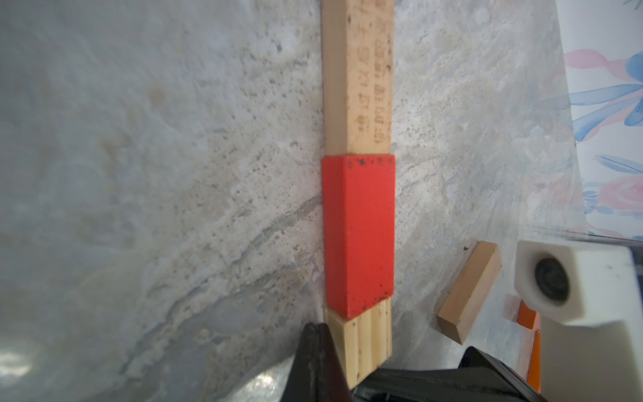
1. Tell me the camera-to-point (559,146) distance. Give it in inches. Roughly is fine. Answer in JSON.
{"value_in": 12}
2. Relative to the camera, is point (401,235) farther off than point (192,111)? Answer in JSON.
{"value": true}
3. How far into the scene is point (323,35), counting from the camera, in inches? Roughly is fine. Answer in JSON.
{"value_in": 3}
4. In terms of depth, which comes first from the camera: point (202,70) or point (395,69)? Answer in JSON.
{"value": "point (202,70)"}
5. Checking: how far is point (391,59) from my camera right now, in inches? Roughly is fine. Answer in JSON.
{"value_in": 3}
